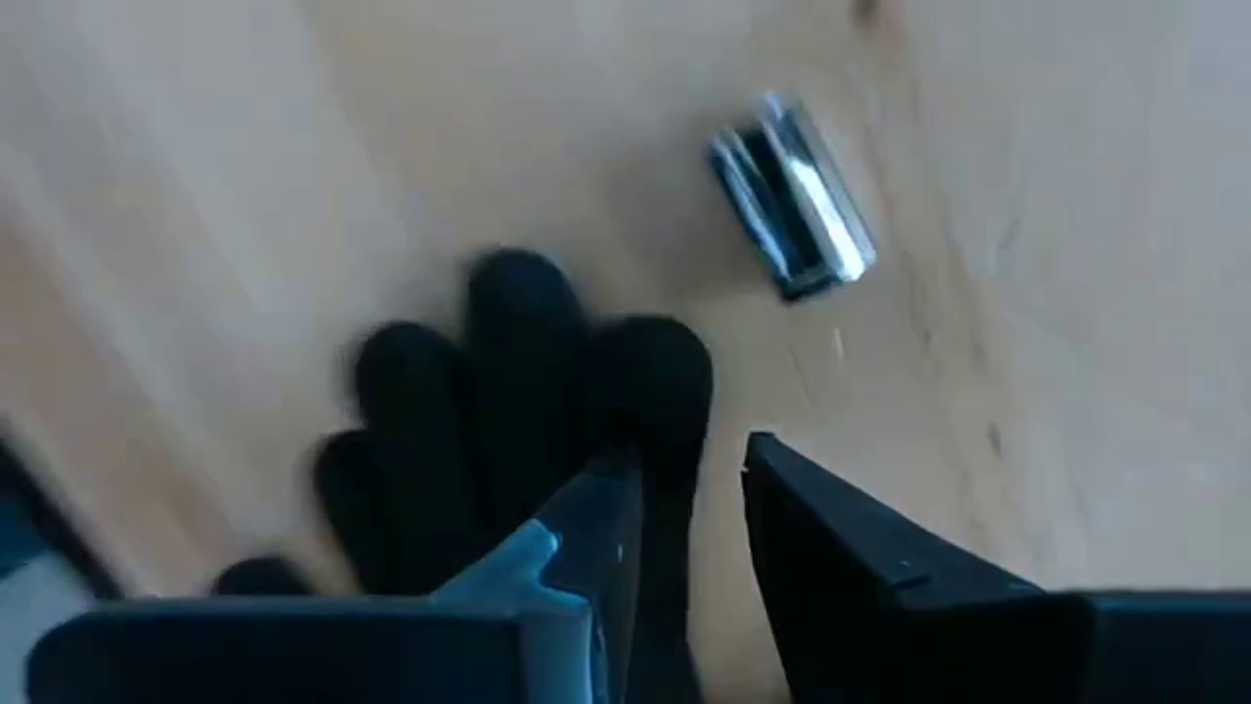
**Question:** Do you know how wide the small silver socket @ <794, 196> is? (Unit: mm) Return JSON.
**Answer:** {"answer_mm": 17}

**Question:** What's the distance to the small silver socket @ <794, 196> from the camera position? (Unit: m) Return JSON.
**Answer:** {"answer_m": 0.095}

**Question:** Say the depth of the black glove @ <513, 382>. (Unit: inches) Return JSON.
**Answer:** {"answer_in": 4.3}

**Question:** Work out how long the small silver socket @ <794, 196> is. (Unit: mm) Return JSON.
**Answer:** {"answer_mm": 28}

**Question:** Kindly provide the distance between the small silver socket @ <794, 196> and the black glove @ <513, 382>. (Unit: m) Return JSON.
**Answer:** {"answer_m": 0.055}

